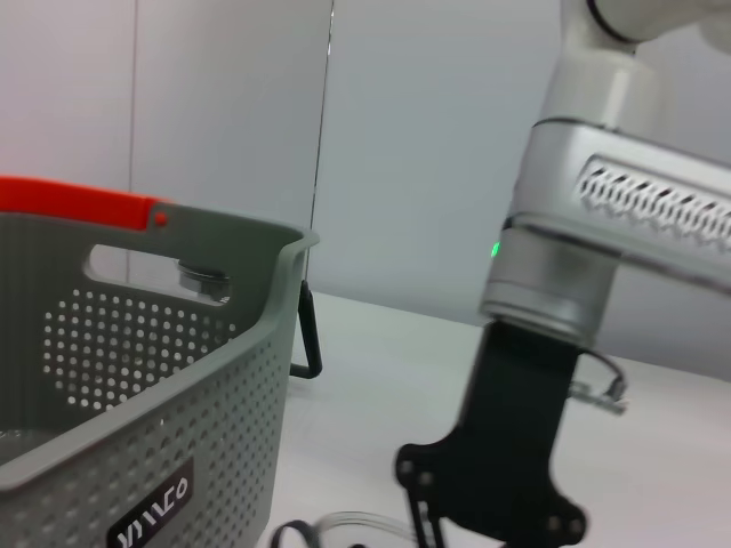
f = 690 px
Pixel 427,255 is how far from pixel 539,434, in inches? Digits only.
25.3
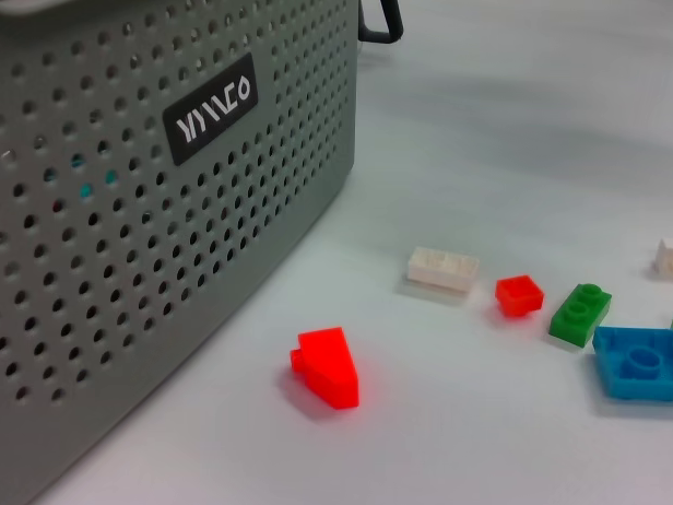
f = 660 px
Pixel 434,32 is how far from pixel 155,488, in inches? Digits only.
21.5
